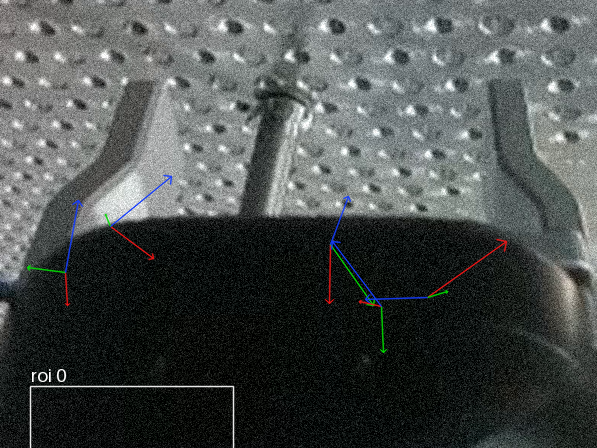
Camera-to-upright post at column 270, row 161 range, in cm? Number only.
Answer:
26.8
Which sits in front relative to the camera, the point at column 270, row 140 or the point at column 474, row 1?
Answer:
point at column 474, row 1
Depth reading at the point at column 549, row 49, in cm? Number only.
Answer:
22.3
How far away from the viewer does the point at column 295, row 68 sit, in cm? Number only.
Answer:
25.6
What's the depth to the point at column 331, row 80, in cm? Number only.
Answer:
25.8
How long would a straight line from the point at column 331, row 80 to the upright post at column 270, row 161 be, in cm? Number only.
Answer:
3.0
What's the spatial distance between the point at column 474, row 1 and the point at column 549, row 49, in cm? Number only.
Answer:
2.6
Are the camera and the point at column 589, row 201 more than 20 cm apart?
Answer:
Yep
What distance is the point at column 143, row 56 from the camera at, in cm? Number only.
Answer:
26.6
